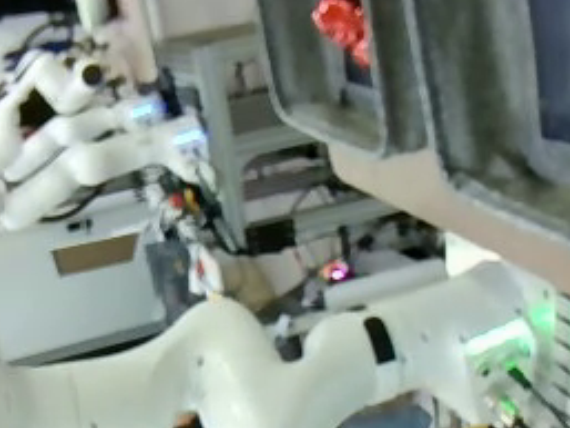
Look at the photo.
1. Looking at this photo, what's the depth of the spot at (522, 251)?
I'd say 0.66 m.
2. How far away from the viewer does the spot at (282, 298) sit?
Looks like 2.65 m.
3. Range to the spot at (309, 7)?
0.90 m, roughly.
